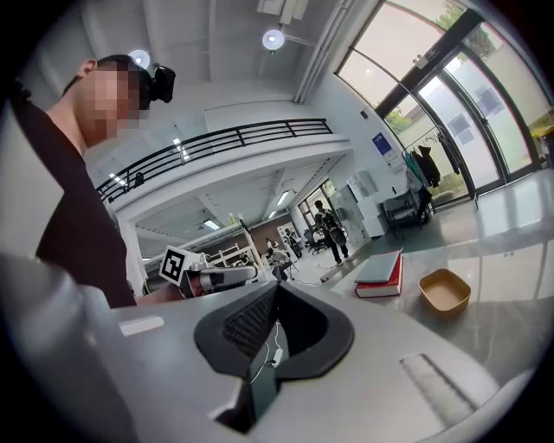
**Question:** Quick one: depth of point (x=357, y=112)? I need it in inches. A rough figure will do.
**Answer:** Somewhere near 93 in.

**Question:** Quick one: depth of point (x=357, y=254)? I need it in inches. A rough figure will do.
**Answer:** Somewhere near 105 in.

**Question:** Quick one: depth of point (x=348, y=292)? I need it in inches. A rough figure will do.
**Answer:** Somewhere near 19 in.

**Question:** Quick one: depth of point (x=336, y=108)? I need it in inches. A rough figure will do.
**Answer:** Somewhere near 109 in.

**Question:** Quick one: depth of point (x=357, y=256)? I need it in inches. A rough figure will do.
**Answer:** Somewhere near 103 in.

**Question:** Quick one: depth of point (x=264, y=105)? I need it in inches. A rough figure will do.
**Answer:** Somewhere near 121 in.

